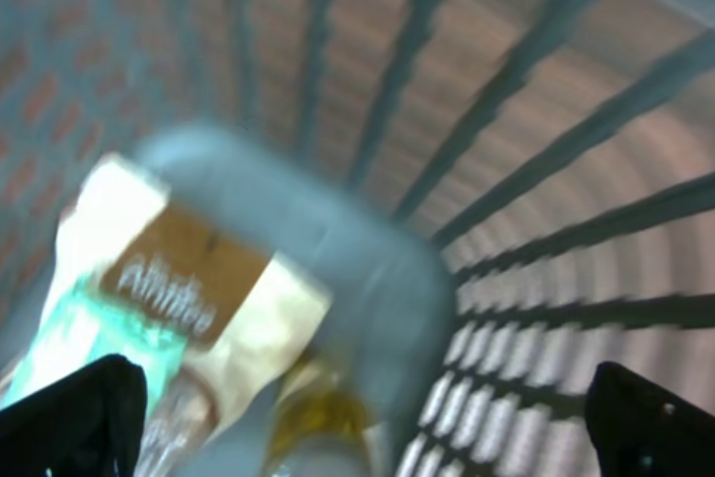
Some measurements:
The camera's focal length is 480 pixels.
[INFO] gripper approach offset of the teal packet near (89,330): 0.10 m
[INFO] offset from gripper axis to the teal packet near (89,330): left 0.13 m and down 0.07 m
